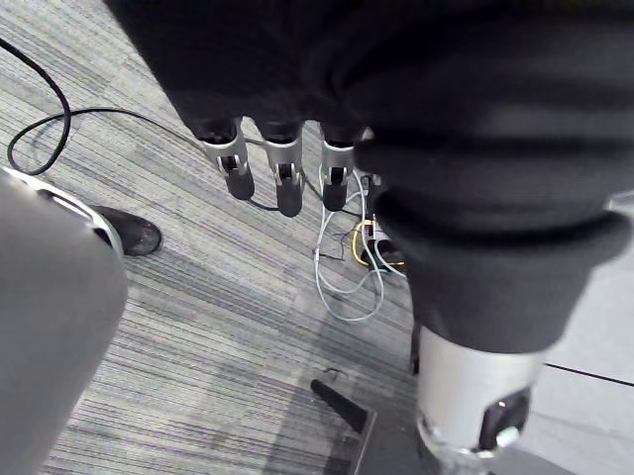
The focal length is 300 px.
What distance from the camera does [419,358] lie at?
0.331 ft

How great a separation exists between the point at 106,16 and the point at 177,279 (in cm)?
44.3

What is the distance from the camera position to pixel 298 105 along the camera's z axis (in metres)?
0.087

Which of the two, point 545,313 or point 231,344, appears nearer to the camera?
point 545,313

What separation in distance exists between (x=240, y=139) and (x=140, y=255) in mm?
457

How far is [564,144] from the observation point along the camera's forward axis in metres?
0.042

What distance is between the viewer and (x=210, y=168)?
1.798 ft

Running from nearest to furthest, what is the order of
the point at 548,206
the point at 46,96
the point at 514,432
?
1. the point at 548,206
2. the point at 514,432
3. the point at 46,96

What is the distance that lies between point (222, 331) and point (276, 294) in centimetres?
12.0

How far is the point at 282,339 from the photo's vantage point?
0.609m

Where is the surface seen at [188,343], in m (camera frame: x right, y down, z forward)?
(-0.243, 0.170, 0.532)

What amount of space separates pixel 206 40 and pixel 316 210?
22.87 inches

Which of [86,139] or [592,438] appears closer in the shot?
[86,139]

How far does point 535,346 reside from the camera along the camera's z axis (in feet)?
0.219

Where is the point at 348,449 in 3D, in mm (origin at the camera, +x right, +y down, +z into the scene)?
(49, 453, 677)

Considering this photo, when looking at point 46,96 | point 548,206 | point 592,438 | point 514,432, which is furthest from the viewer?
point 592,438

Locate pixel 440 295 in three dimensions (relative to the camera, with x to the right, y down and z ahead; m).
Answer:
(0.028, 0.012, 0.073)

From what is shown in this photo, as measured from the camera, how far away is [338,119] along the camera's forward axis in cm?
9.8

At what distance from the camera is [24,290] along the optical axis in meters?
0.165

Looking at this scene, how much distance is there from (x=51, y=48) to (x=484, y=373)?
2.238 feet

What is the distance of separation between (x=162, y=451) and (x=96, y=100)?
590mm

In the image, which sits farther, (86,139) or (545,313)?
(86,139)

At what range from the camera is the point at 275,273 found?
0.603 meters
